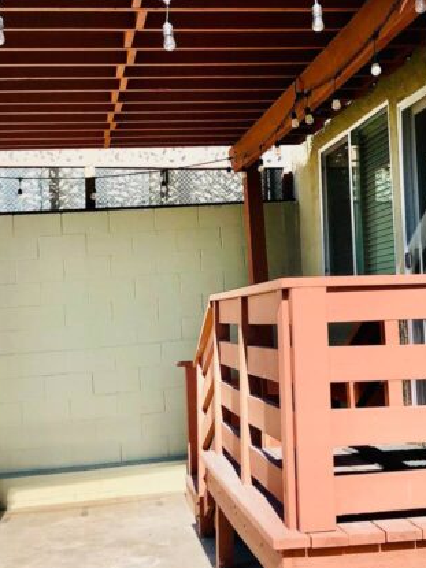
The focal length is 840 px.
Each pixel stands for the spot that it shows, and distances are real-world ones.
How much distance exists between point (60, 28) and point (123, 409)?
162 inches

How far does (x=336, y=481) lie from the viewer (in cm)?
292

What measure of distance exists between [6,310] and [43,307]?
12.2 inches

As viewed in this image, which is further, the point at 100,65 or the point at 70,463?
the point at 70,463

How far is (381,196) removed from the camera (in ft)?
17.8

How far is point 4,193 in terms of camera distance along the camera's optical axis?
24.9ft

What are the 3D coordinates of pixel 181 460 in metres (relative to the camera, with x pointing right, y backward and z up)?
(-0.27, -7.36, -1.51)

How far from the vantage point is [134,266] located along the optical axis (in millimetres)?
7468

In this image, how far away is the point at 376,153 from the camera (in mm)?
5495

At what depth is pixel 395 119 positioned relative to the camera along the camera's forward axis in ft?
16.4

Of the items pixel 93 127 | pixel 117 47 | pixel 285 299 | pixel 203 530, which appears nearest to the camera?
pixel 285 299

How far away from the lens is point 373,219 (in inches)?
220

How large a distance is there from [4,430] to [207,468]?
9.99 feet

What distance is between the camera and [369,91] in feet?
17.9

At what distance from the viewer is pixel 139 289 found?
24.5 ft

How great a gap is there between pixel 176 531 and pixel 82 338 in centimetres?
219

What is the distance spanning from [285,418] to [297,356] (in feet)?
0.72

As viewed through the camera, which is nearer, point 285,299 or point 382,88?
point 285,299

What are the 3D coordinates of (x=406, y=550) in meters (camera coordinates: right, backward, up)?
(0.67, -2.94, -0.92)

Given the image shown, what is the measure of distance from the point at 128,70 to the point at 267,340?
2680mm

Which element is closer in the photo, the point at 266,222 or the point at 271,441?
the point at 271,441

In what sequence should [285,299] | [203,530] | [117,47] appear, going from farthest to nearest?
[203,530]
[117,47]
[285,299]

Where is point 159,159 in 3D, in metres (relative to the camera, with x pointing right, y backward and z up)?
(-0.66, -10.24, 1.54)
